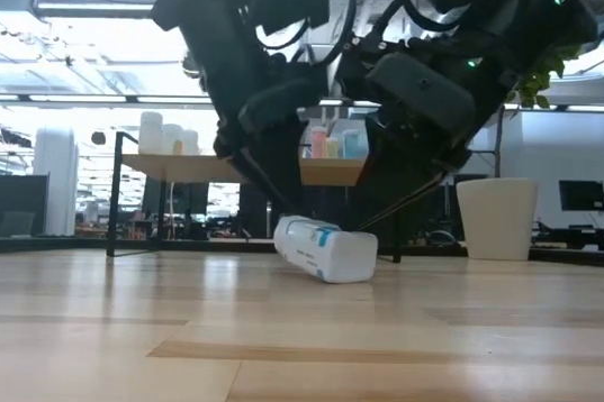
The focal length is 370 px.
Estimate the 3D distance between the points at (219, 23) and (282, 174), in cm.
13.9
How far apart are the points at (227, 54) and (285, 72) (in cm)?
5.3
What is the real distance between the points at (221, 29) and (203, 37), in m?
0.017
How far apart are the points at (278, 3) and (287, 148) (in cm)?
12.2
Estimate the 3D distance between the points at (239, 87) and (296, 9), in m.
0.084
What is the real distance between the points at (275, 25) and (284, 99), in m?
0.109
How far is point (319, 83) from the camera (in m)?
0.341
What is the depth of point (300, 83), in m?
0.261
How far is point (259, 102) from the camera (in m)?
0.252
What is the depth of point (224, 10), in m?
0.311
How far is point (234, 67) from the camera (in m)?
0.313
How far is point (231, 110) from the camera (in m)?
0.316
